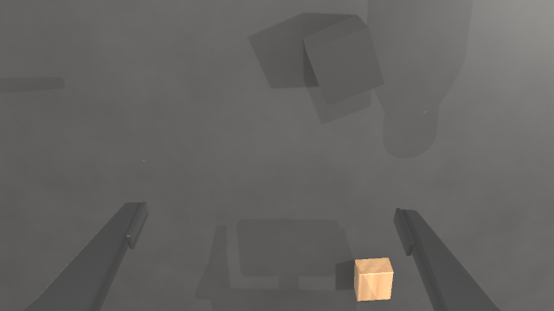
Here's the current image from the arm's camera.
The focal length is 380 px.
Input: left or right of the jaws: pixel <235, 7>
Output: left
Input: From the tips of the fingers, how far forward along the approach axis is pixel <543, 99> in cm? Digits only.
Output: 12.4
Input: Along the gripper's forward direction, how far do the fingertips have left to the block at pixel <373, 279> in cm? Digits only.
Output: 10.6
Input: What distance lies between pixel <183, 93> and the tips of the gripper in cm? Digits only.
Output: 13.4
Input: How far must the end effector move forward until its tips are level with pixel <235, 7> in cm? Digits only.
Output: 12.3
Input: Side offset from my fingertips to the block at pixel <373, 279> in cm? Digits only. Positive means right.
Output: +7.5
